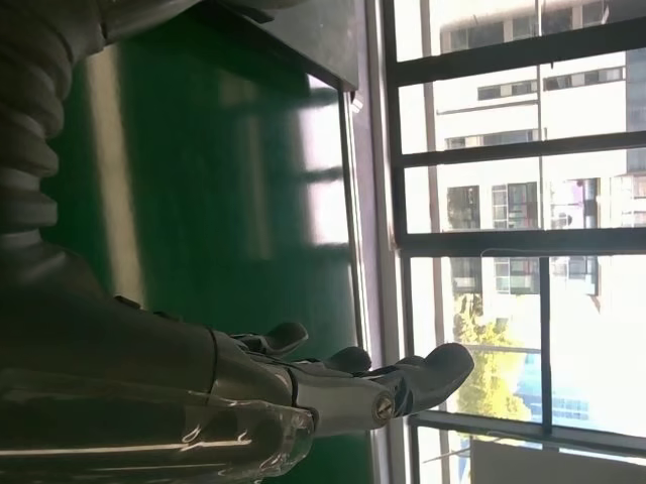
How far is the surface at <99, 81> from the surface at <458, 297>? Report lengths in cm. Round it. ~250 centimeters
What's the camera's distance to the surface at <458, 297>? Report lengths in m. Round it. ~2.64 meters
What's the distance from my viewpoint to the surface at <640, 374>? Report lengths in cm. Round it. ~217 centimeters
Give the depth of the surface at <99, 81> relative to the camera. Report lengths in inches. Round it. ~18 inches
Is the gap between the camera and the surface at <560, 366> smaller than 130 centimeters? no
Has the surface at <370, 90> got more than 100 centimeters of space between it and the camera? yes
